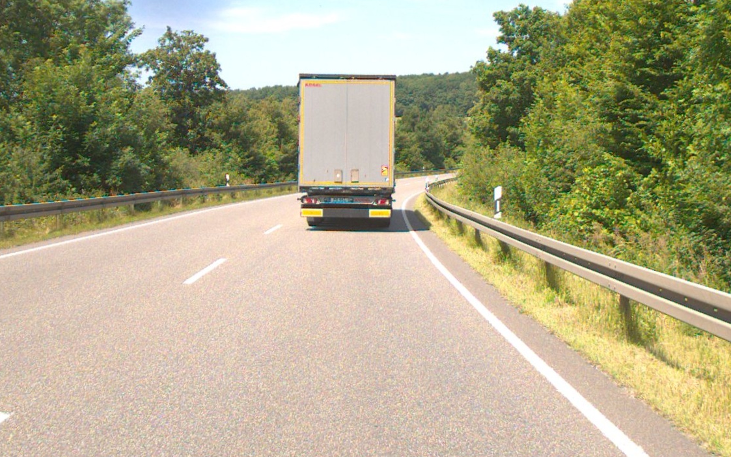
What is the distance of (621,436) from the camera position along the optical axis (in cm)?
640

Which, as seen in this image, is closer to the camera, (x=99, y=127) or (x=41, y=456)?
(x=41, y=456)

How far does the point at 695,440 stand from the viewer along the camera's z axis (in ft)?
20.5

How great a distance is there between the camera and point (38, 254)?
18930 mm

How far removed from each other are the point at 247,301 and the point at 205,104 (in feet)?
221

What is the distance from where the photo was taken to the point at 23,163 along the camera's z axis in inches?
1378

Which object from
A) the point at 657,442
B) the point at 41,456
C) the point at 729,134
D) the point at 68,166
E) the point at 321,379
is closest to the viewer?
the point at 41,456

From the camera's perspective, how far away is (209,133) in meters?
73.6

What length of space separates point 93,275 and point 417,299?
17.4 ft

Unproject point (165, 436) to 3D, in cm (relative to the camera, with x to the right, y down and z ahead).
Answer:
(-117, 115, 617)

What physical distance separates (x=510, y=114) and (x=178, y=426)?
194ft

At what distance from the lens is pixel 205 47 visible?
243ft

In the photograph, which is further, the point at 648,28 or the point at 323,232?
the point at 323,232

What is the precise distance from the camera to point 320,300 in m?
12.9

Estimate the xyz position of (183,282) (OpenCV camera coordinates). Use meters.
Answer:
(-2.54, 0.71, 14.69)

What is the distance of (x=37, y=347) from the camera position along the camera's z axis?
360 inches

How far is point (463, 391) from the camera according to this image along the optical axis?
24.9 feet

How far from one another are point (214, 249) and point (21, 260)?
431 cm

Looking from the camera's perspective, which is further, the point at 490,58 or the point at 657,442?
the point at 490,58

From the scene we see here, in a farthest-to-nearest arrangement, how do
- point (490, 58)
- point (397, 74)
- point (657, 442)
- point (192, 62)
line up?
point (192, 62)
point (490, 58)
point (397, 74)
point (657, 442)

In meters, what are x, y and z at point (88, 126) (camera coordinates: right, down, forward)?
(-10.16, -3.56, 38.41)

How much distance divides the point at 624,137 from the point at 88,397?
57.2 feet

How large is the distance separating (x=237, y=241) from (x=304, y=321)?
12846mm
